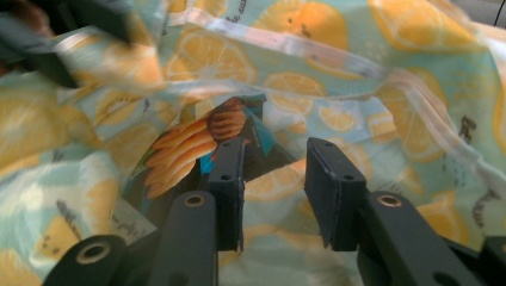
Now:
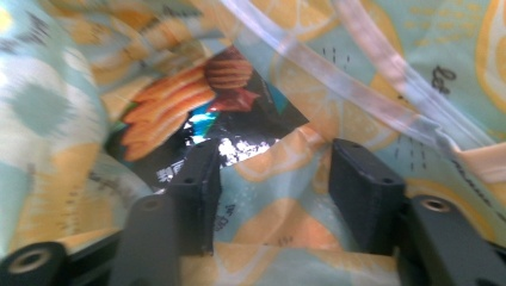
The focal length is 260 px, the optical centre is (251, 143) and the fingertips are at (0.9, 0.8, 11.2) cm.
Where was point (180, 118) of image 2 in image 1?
[190, 164]
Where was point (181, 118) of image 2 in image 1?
[191, 164]
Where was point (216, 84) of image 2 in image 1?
[217, 134]
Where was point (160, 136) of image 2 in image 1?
[174, 178]
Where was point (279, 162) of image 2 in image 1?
[265, 191]
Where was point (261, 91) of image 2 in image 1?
[252, 137]
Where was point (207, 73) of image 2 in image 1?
[209, 124]
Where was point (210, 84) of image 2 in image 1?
[212, 134]
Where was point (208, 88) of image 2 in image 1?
[210, 138]
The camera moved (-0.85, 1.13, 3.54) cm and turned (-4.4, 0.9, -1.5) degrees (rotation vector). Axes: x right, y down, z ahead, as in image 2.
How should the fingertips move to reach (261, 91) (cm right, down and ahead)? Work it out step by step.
Match in image 1: (252, 137)
Lens distortion: small
Corrected for the turn = (252, 137) rotated by (4.4, -0.9, 1.5) degrees = (248, 117)
Shift in y = 117 - 91 = 26 px
Pixels from centre = 117 - 143 = -26 px
Depth = (focal length × move down - pixels from centre × move ahead) / shift = (260 × 1.13 - (-26) × 3.54) / 26 = (293.8 - (-92.04)) / 26 = 385.84 / 26 = 14.8 cm
Right of the camera = (x - centre x) × depth / focal length = (261 - 251) × 14.8 / 260 = 0.6 cm
Down from the camera = (y - centre y) × depth / focal length = (91 - 143) × 14.8 / 260 = -3.0 cm
From the fingertips = (right, down, depth) - fingertips = (0.6, -3.0, 14.8) - (0.9, 0.8, 11.2) = (-0.3, -3.8, 3.6) cm
Would the fingertips close on that exact spot? no
